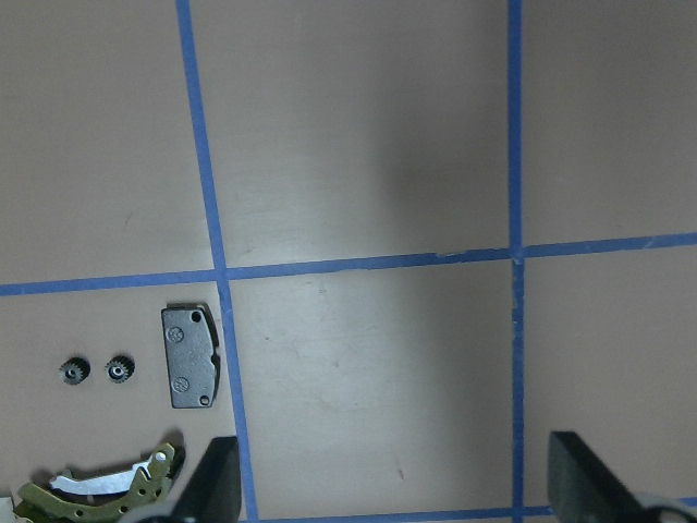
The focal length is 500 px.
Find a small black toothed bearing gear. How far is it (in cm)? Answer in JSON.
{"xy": [120, 369], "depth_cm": 43.3}
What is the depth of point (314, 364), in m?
0.432
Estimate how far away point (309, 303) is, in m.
0.421
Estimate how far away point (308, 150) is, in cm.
39.4
